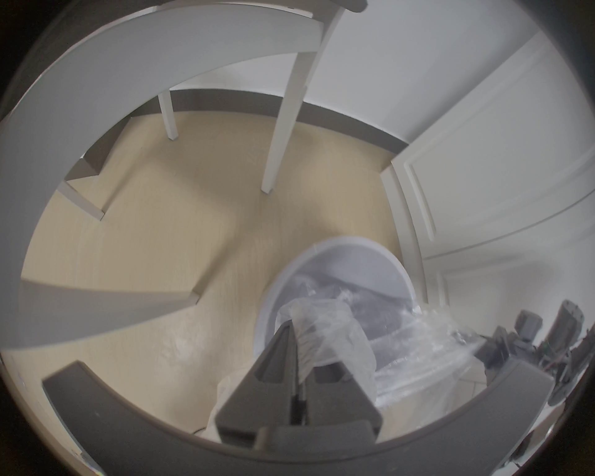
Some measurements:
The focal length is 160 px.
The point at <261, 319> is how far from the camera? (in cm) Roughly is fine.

11 centimetres.

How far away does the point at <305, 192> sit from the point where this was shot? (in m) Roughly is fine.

0.48 metres.

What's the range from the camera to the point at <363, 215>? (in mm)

534 millimetres.

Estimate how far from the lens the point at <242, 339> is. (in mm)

316 millimetres.

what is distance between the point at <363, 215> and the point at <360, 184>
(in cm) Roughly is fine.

13 centimetres.

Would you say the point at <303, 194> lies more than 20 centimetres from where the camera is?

Yes.

